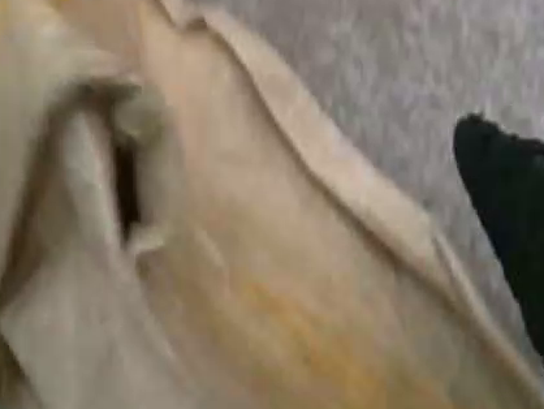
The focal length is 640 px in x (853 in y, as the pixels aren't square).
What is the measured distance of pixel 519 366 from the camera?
14.1cm

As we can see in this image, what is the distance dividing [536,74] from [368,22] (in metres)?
0.042

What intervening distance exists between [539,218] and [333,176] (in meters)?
0.040

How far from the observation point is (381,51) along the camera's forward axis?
0.559 feet

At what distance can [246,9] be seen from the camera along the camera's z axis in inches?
6.67

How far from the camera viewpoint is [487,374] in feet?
0.467

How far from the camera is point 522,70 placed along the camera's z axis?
0.569 feet

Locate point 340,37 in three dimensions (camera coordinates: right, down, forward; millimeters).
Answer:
(17, -33, 170)

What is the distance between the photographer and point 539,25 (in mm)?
180

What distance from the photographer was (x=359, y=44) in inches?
6.70

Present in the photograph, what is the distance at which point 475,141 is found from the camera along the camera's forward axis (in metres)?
0.128

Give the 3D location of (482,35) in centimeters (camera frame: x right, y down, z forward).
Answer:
(5.3, -3.3, 17.6)

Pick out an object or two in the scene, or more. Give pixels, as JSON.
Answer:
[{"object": "wad", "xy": [249, 347]}]
